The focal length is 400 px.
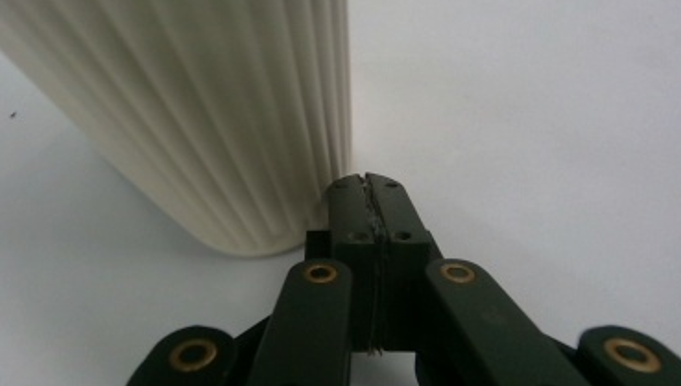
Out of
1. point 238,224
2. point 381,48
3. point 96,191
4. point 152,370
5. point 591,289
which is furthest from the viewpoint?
point 381,48

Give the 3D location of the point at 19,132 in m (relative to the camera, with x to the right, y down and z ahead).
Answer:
(-0.115, -0.022, 0.139)

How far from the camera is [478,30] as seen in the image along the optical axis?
0.485ft

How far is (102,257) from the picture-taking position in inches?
4.54

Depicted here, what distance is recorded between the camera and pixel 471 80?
0.138 meters

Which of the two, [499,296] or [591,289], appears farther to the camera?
[591,289]

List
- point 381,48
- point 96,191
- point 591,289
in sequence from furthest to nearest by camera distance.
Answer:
point 381,48, point 96,191, point 591,289

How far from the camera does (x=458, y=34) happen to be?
0.148m

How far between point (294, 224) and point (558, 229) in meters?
0.074

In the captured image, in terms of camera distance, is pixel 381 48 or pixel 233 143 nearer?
pixel 233 143

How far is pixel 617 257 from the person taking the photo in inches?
4.23

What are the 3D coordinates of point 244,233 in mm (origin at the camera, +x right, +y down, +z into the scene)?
(-21, 9, 87)

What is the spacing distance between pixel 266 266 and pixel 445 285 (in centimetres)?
5.2

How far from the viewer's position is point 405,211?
8.3 centimetres

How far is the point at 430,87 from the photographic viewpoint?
0.137 meters

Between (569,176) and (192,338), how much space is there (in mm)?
111

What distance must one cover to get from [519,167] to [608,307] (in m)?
0.043

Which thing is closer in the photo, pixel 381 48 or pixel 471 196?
pixel 471 196

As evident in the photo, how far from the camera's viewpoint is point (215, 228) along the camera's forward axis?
8.5 centimetres

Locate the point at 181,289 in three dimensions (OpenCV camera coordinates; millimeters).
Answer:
(-44, 27, 110)

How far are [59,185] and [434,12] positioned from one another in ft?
0.482

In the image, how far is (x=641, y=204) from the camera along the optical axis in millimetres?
114

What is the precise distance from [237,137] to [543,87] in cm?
11.3
